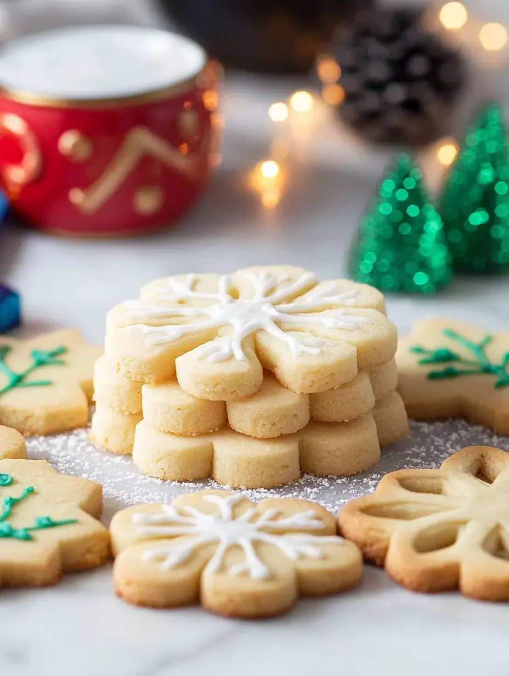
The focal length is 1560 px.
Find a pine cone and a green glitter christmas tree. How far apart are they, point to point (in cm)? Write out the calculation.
Pine cone: at (397, 78), depth ≈ 62.2 cm
Green glitter christmas tree: at (401, 237), depth ≈ 51.8 cm
Offset across the image ≈ 7.1 cm
Depth offset = 62.2 - 51.8 = 10.4 cm
Distance = √(offset across the image² + depth offset²) = √(7.1² + 10.4²) = 12.6 cm
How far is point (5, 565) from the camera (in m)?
0.38
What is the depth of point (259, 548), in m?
0.39
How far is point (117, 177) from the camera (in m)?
0.53
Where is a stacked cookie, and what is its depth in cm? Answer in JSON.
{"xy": [248, 379], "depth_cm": 41.2}
